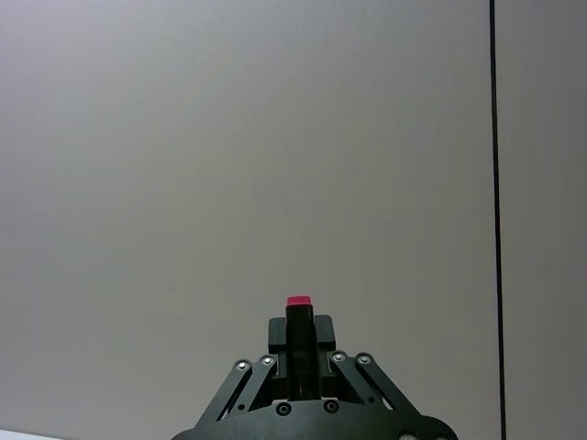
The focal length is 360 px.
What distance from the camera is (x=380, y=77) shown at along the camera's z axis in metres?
0.349

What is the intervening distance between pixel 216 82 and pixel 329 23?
0.134 meters

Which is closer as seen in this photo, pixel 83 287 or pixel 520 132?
pixel 520 132

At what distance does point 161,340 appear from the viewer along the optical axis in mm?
457

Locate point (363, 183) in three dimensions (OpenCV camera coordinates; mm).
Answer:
(74, -37, 365)

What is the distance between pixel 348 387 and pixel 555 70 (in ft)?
1.088

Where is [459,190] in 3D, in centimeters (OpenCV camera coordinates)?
(16.0, -2.9, 34.0)

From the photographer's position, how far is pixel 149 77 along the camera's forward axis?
42.0 centimetres

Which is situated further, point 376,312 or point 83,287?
point 83,287

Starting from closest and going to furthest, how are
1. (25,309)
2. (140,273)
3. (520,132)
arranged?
(520,132) → (140,273) → (25,309)

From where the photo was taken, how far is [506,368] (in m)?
0.347

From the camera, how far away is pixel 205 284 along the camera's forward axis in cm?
43.0

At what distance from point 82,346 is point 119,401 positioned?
9.1 cm

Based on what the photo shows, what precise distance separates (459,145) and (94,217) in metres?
0.436

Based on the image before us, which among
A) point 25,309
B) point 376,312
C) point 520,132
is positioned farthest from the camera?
point 25,309

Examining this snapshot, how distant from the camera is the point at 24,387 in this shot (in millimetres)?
532

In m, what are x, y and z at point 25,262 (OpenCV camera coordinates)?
(-0.375, 0.060, 0.506)

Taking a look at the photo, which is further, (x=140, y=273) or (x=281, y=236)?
(x=140, y=273)

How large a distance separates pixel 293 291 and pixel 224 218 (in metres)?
0.114

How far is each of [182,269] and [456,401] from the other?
1.087 feet

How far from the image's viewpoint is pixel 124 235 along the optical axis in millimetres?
454

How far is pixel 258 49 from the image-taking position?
0.381 meters

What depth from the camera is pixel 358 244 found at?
37.3cm
